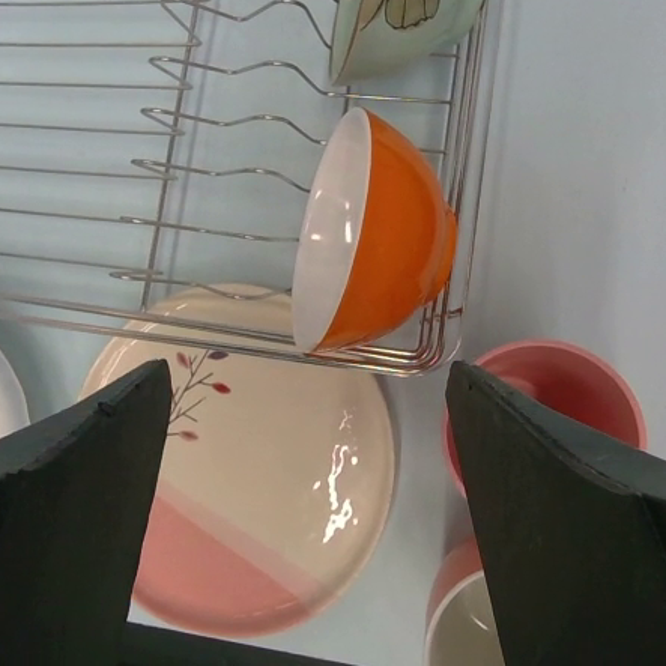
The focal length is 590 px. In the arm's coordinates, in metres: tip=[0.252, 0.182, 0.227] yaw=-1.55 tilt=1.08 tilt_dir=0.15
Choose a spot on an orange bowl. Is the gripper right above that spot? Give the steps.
Orange bowl: at (376, 241)
Going straight down, the gripper lands at: (391, 382)
Error right in the picture ≈ 0.009 m (measured parallel to the ground, though from here the point appears left of the landing spot)
Error up in the picture ≈ 0.051 m
Picture right, in the arm's axes = (cos(yaw), sin(yaw)) = (cos(-1.55), sin(-1.55)) = (0.021, -1.000)
Picture up, in the arm's axes = (-sin(yaw), cos(yaw)) = (1.000, 0.021)
Move = error right × picture right + error up × picture up = 0.009 × (0.021, -1.000) + 0.051 × (1.000, 0.021) = (0.051, -0.008) m
New position = tip + move = (0.252, 0.182) + (0.051, -0.008) = (0.303, 0.174) m
Length of the move = √(0.051² + (-0.008)²) = 0.052 m
Lined up (within 0.02 m)? 0.052 ≥ 0.02, so no
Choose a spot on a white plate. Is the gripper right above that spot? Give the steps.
White plate: at (269, 511)
Going straight down, the gripper lands at: (391, 382)
Error right in the picture ≈ -0.074 m
Error up in the picture ≈ -0.076 m
Picture right, in the arm's axes = (cos(yaw), sin(yaw)) = (cos(-1.55), sin(-1.55)) = (0.021, -1.000)
Picture up, in the arm's axes = (-sin(yaw), cos(yaw)) = (1.000, 0.021)
Move = error right × picture right + error up × picture up = -0.074 × (0.021, -1.000) + (-0.076) × (1.000, 0.021) = (-0.078, 0.072) m
New position = tip + move = (0.252, 0.182) + (-0.078, 0.072) = (0.174, 0.254) m
Length of the move = √((-0.078)² + 0.072²) = 0.106 m
Lined up (within 0.02 m)? 0.106 ≥ 0.02, so no
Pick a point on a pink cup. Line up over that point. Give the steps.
Pink cup: at (557, 373)
Going straight down, the gripper lands at: (391, 382)
Error right in the picture ≈ 0.084 m
Error up in the picture ≈ 0.000 m
Picture right, in the arm's axes = (cos(yaw), sin(yaw)) = (cos(-1.55), sin(-1.55)) = (0.021, -1.000)
Picture up, in the arm's axes = (-sin(yaw), cos(yaw)) = (1.000, 0.021)
Move = error right × picture right + error up × picture up = 0.084 × (0.021, -1.000) + 0.000 × (1.000, 0.021) = (0.002, -0.084) m
New position = tip + move = (0.252, 0.182) + (0.002, -0.084) = (0.254, 0.098) m
Length of the move = √(0.002² + (-0.084)²) = 0.084 m
Lined up before the move (within 0.02 m)? 0.084 ≥ 0.02, so no
